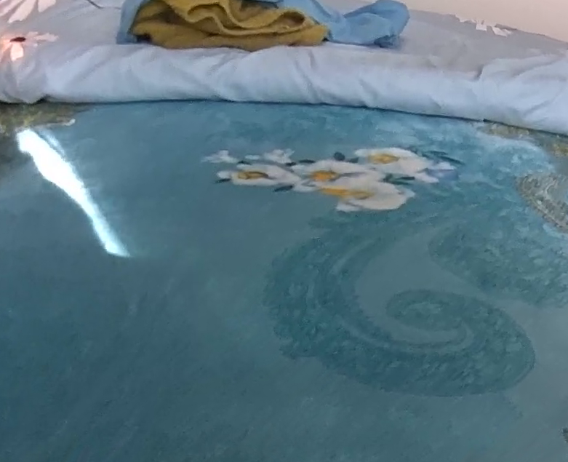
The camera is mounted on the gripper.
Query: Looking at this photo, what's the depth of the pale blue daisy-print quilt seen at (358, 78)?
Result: The image puts the pale blue daisy-print quilt seen at (358, 78) at a depth of 63.5 cm.
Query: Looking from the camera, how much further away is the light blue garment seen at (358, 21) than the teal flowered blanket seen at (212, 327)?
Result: How much farther the light blue garment seen at (358, 21) is than the teal flowered blanket seen at (212, 327) from the camera: 54.8 cm.
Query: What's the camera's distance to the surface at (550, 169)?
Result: From the viewpoint of this photo, the surface at (550, 169) is 54.1 cm away.
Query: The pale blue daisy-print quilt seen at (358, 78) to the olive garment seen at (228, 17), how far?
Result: Measured point to point, the pale blue daisy-print quilt seen at (358, 78) and the olive garment seen at (228, 17) are 18.8 cm apart.
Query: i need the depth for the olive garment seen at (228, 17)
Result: The depth of the olive garment seen at (228, 17) is 67.1 cm.
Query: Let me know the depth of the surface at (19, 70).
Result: From where the picture was taken, the surface at (19, 70) is about 65.4 cm away.
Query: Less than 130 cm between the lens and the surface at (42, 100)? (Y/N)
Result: Y
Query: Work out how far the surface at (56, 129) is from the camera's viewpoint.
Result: The surface at (56, 129) is at a depth of 58.5 cm.
